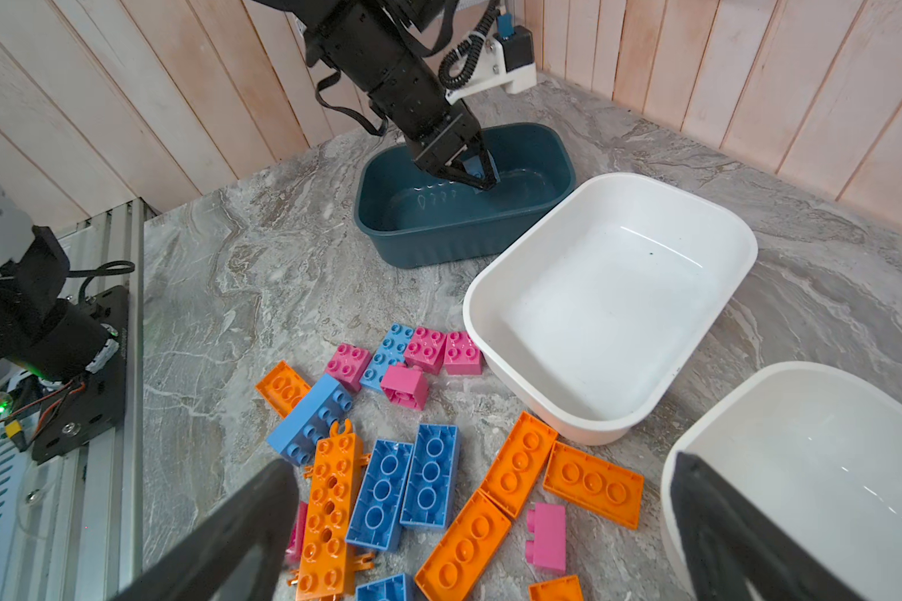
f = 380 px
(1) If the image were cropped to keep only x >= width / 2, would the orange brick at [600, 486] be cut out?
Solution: no
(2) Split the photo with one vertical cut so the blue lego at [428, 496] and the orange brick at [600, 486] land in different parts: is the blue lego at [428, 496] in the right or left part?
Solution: left
